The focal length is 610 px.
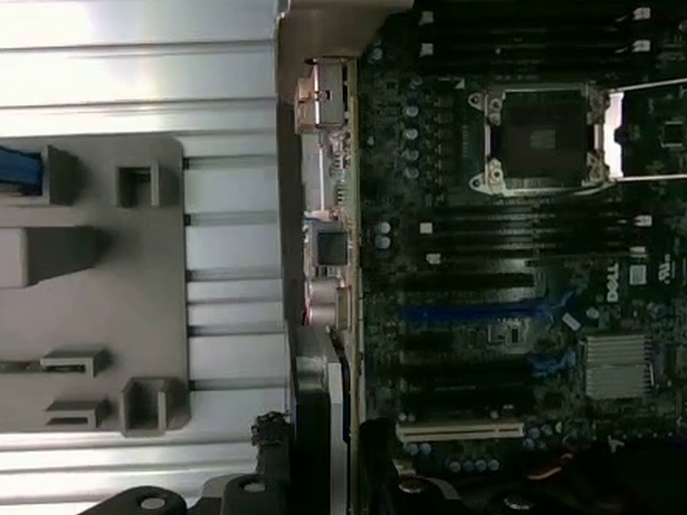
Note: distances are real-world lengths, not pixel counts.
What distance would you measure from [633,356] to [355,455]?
367 millimetres

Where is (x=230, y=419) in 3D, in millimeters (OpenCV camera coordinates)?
(-82, 117, 436)

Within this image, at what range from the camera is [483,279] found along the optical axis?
0.430 metres

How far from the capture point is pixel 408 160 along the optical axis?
1.376 ft

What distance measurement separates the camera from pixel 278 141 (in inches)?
16.17

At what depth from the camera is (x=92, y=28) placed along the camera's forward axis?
0.408 metres

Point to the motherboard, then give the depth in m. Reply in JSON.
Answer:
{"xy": [537, 224], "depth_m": 0.432}

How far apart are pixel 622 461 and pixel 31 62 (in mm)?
483

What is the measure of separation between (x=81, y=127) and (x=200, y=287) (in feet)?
0.459

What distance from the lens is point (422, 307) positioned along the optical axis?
1.398ft

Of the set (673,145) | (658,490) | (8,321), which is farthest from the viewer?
(673,145)

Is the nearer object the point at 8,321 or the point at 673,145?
the point at 8,321

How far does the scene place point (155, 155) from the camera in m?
0.415

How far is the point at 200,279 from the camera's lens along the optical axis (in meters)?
0.428

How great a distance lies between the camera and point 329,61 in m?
0.142

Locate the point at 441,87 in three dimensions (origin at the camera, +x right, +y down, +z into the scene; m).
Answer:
(0.065, -0.114, 0.419)

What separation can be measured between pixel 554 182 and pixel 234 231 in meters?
0.223

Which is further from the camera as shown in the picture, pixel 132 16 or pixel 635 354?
pixel 635 354

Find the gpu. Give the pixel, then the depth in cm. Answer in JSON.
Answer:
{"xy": [315, 418], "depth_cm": 13.6}
